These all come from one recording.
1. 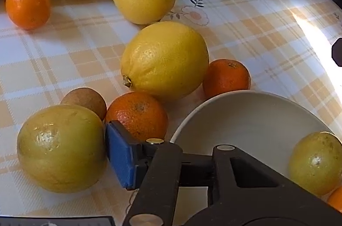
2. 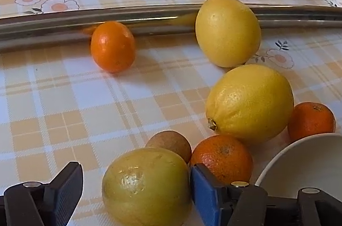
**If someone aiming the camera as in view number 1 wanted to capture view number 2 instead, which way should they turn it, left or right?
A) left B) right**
A) left

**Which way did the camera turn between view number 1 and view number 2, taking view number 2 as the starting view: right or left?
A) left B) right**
B) right

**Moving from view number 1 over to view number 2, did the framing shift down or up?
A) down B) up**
B) up

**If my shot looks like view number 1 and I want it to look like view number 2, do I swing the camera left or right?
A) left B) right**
A) left

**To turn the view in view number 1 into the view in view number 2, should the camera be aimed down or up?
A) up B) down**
A) up

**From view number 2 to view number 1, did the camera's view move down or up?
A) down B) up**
A) down

